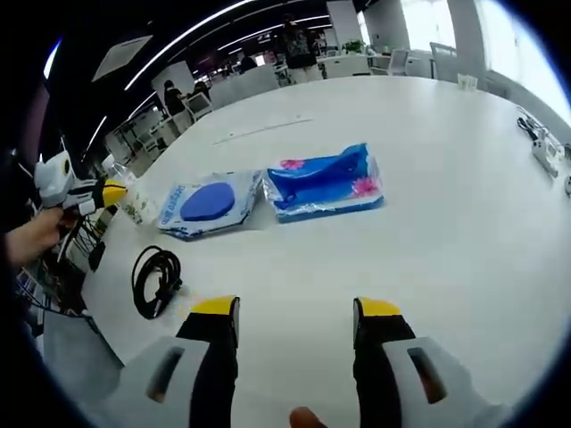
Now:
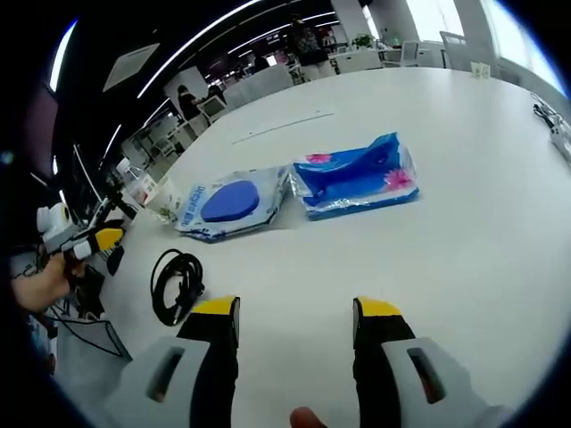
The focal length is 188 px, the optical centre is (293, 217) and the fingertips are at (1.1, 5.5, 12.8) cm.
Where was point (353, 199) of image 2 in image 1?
[320, 204]
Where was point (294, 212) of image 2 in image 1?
[265, 215]
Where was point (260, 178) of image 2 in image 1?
[237, 181]
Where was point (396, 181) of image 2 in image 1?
[363, 188]
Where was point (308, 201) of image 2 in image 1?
[278, 204]
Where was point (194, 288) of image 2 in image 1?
[172, 283]
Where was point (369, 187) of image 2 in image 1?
[337, 193]
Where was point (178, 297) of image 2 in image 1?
[158, 291]
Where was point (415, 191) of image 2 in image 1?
[380, 198]
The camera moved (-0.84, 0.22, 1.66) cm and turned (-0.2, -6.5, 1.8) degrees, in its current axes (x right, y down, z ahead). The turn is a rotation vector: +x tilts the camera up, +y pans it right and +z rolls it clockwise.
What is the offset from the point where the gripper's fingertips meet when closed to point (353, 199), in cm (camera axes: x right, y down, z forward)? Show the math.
Same point in image 1: (320, 204)
Lens distortion: too large to triangulate
Estimated depth ≈ 19.1 cm
Right of the camera ≈ 6.3 cm
Down from the camera ≈ -1.9 cm
From the fingertips = (right, down, depth) - fingertips = (6.3, -1.9, 19.1) - (1.1, 5.5, 12.8) = (5.2, -7.4, 6.3) cm
Between the fingers? no
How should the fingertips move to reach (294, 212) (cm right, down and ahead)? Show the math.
Same point in image 1: (265, 215)
Lens distortion: small
Without the rotation = (265, 215) rotated by (0.2, 6.5, -1.8) degrees = (286, 215)
Parallax in x = 286 - 294 = -8 px, too small to triangulate
Estimated depth ≈ 22.1 cm
Right of the camera = (x - centre x) * depth / focal length = (294 - 293) * 22.1 / 188 = 0.1 cm
Down from the camera = (y - centre y) * depth / focal length = (212 - 217) * 22.1 / 188 = -0.6 cm
From the fingertips = (right, down, depth) - fingertips = (0.1, -0.6, 22.1) - (1.1, 5.5, 12.8) = (-1.0, -6.1, 9.3) cm
Between the fingers? no
